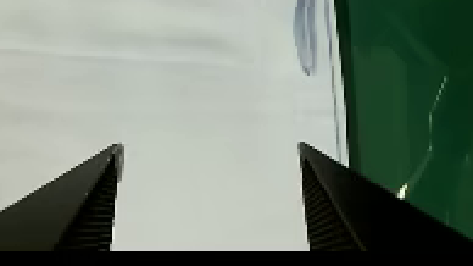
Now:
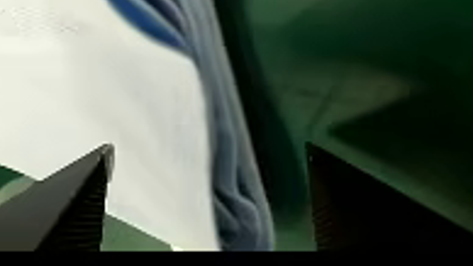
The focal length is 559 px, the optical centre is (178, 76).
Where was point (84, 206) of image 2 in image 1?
on the gripper
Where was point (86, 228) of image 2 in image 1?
on the gripper
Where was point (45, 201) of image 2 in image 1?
on the gripper
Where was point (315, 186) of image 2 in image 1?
on the gripper
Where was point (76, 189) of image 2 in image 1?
on the gripper
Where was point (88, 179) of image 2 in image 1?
on the gripper
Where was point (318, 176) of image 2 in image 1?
on the gripper
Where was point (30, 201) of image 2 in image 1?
on the gripper
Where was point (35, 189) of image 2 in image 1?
on the gripper
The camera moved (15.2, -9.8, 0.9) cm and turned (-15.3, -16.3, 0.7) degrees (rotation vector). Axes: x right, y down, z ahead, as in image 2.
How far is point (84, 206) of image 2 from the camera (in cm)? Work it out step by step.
In image 1: it moves with the camera, so can't triangulate
Depth ≈ 14.0 cm
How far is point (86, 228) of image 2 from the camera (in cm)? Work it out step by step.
In image 1: it moves with the camera, so can't triangulate
Depth ≈ 14.4 cm
